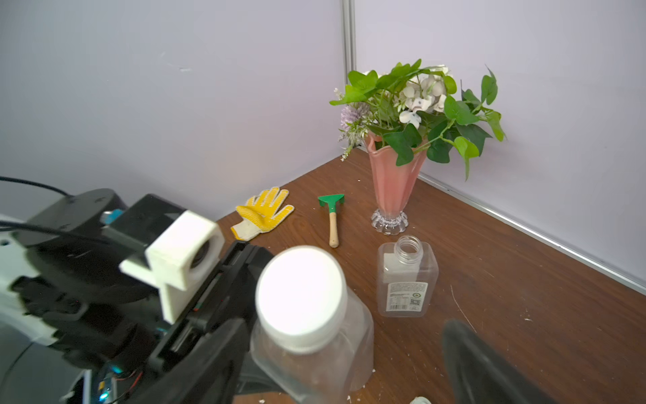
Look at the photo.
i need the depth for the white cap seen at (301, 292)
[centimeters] 9.3 centimeters
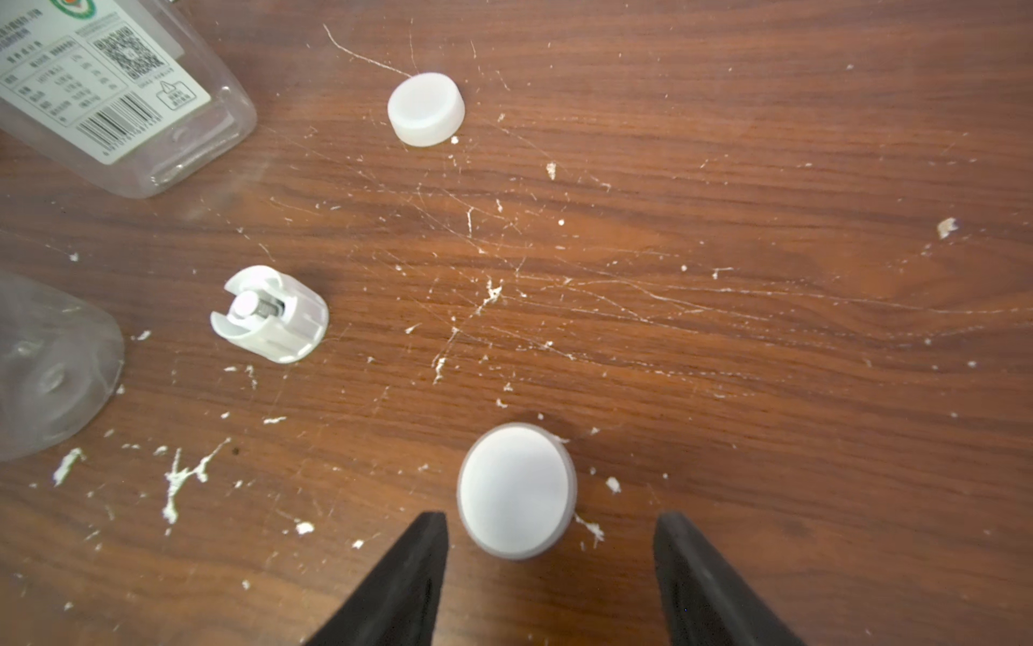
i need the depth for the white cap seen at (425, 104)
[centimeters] 20.3 centimeters
